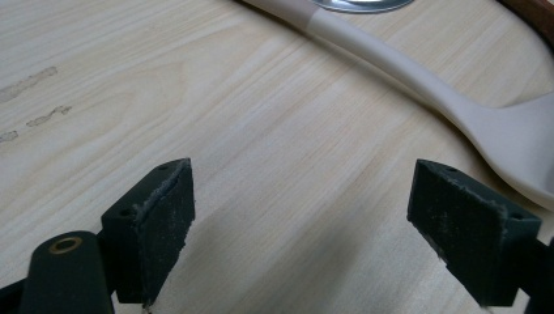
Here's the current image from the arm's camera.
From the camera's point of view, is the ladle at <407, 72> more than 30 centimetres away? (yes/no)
No
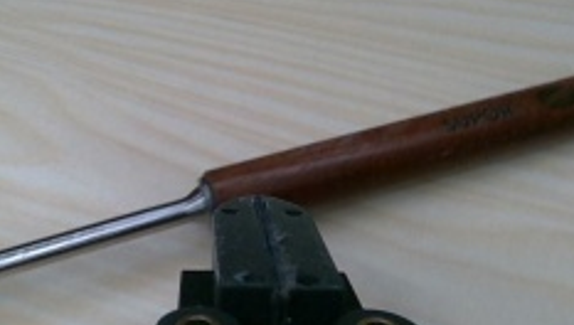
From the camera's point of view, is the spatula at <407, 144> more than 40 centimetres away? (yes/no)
No
